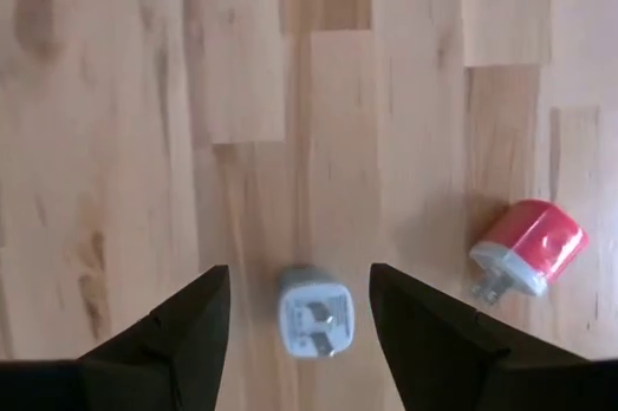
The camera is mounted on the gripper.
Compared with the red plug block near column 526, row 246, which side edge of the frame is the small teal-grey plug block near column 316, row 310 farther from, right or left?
right
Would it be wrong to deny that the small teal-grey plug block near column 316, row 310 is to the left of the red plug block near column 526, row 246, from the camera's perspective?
yes
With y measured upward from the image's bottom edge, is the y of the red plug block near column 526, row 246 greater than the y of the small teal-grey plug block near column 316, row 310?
yes
